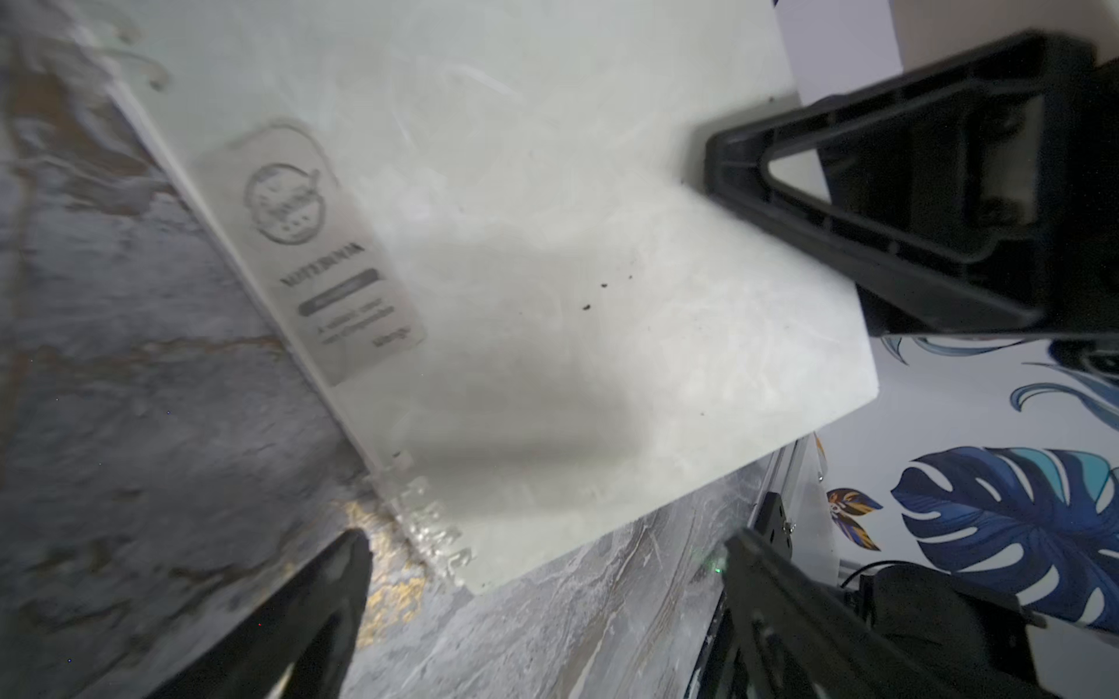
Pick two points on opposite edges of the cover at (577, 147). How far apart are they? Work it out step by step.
True size ≈ 15.6 cm
Edges: (261, 305), (778, 48)
Size in the image = √((778 − 261)² + (305 − 48)²) = 577 px
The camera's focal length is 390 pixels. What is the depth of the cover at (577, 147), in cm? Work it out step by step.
Distance from the camera = focal length × true size / size in the image = 390 × 15.6 / 577 = 10.5 cm
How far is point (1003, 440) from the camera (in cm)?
42.4
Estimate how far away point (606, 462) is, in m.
0.13
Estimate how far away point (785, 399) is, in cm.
12.7
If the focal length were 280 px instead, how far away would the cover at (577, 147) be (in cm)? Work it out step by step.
Distance from the camera = focal length × true size / size in the image = 280 × 15.6 / 577 = 7.6 cm
